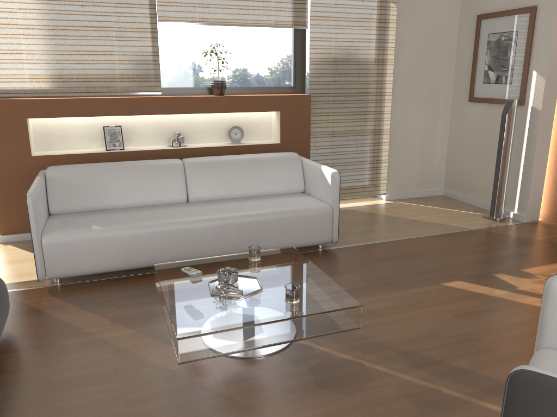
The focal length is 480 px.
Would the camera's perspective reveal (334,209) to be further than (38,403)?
Yes

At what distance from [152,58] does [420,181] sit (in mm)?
3260

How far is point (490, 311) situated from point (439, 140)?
3083 millimetres

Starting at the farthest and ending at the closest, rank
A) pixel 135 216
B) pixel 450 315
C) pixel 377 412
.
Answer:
pixel 135 216, pixel 450 315, pixel 377 412

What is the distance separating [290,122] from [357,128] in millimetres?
808

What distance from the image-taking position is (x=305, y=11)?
15.3ft

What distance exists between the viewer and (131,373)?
7.64ft

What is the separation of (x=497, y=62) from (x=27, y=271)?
4.66 m

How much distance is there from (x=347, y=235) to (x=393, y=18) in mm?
2388

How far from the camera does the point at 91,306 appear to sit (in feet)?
9.85

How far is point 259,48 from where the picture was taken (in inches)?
191

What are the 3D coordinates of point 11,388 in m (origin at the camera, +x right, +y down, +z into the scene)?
(-1.23, 0.83, 2.22)

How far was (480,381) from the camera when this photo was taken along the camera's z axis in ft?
7.40

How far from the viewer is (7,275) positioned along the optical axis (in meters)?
3.47

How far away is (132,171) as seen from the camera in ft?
12.7

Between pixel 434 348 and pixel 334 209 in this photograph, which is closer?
pixel 434 348

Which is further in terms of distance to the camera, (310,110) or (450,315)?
(310,110)

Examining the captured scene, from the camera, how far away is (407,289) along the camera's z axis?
324 cm

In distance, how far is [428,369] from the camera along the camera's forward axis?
235 cm

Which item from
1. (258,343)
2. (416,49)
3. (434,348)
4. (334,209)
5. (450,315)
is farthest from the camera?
(416,49)

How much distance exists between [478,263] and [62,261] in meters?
3.01

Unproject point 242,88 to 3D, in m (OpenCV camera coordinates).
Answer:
(-0.36, -1.21, 4.88)

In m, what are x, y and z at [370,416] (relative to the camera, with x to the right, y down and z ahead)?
(0.39, 0.88, 2.03)
